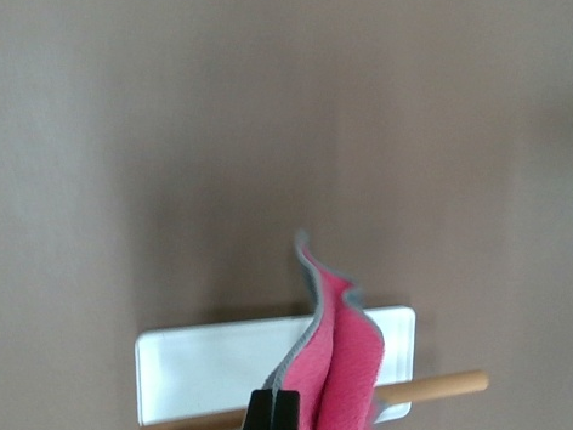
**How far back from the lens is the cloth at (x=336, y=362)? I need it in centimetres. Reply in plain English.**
In camera coordinates, the cloth at (x=336, y=362) has a depth of 18.9 cm.

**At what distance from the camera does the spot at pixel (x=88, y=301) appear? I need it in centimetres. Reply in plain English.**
The camera sees the spot at pixel (x=88, y=301) at a depth of 34.4 cm.

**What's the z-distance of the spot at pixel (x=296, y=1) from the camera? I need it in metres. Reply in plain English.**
The distance between the lens and the spot at pixel (x=296, y=1) is 0.376 m.

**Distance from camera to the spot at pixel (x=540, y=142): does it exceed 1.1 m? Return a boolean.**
False

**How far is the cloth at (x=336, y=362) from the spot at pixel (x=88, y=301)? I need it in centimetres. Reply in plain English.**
The real-world distance between the cloth at (x=336, y=362) and the spot at pixel (x=88, y=301) is approximately 22.6 cm.

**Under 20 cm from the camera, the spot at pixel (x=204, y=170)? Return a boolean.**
False

